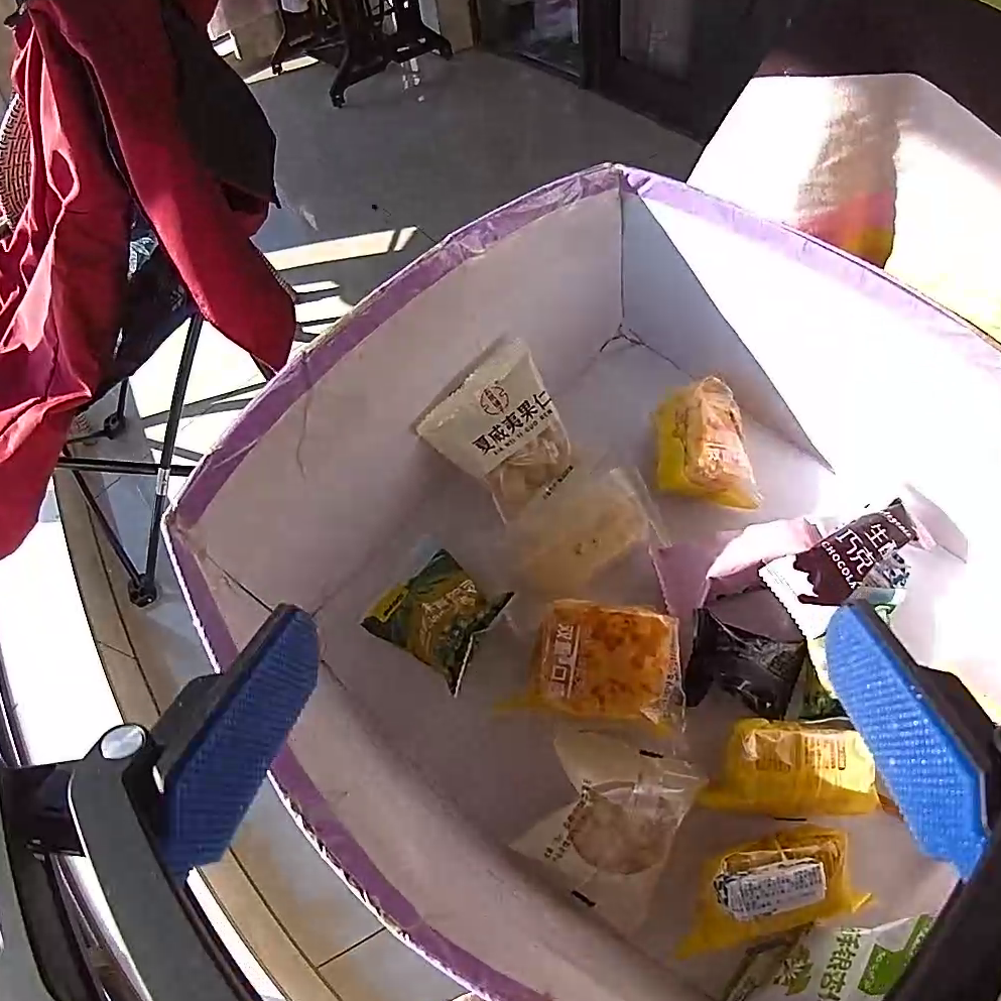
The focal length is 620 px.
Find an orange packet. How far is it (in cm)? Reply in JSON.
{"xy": [608, 658], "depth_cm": 23.1}
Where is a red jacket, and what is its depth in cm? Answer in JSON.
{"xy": [94, 208], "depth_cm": 41.5}
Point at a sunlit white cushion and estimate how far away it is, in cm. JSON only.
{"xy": [929, 199], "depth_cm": 21.2}
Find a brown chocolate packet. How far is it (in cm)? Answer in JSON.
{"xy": [861, 552], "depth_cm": 25.1}
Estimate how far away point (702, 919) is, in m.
0.18
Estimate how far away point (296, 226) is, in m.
1.20
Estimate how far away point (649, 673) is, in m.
0.23
